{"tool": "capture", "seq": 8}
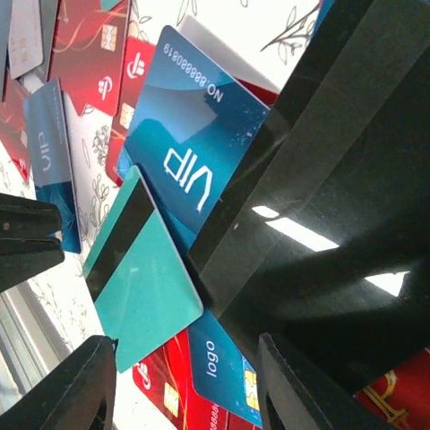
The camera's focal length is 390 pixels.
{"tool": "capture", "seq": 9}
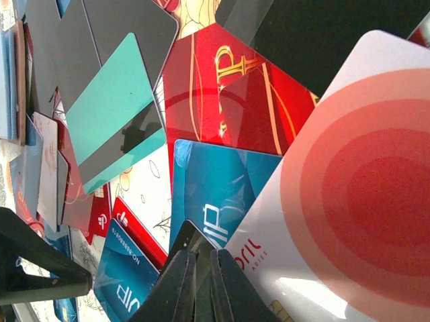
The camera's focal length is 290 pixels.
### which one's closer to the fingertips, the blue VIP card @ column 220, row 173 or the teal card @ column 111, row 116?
blue VIP card

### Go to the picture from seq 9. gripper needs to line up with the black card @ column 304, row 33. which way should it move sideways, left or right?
right

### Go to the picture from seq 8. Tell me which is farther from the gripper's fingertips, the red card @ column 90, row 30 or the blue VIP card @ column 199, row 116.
red card

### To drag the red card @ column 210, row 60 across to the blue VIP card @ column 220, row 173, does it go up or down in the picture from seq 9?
down

